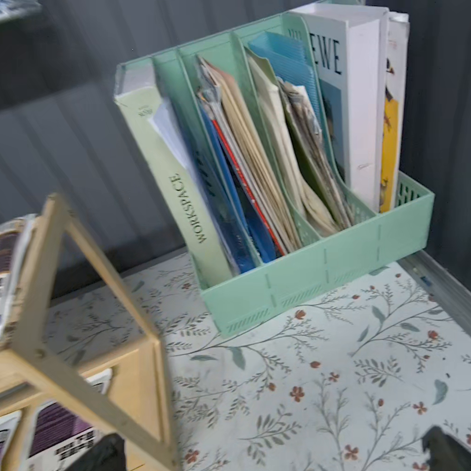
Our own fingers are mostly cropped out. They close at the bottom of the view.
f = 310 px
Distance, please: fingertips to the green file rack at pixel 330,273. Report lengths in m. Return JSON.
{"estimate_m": 0.357}

